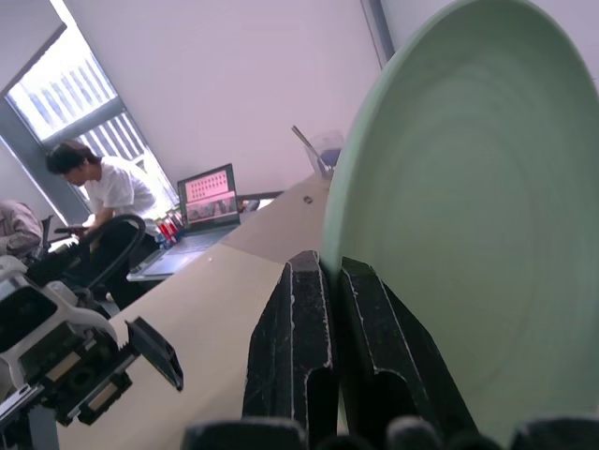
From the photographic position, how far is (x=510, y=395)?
0.453 feet

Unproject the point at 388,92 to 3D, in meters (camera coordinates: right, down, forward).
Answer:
(0.023, -0.033, 0.091)

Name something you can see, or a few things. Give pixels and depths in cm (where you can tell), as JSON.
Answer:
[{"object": "laptop", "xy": [210, 193], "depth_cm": 121.6}, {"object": "person", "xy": [108, 188]}, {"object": "green plate", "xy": [468, 205], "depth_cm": 13.9}]

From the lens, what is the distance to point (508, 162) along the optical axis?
0.496 ft

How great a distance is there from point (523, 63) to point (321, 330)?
0.461 feet

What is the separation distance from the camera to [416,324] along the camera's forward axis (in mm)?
68

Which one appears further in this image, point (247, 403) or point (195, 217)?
point (195, 217)

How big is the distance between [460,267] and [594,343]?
0.262 feet

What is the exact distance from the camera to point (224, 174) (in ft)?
3.842

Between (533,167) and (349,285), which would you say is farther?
(533,167)

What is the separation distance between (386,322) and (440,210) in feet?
0.248

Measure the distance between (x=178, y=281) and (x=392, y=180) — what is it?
67.1 centimetres

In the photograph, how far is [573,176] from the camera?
0.549 ft

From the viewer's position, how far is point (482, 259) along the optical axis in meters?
0.143

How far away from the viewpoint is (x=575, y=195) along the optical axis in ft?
0.553

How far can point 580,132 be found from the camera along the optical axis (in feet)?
0.533

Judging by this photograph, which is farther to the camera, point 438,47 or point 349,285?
point 438,47

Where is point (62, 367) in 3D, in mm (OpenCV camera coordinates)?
(-136, 84, 213)
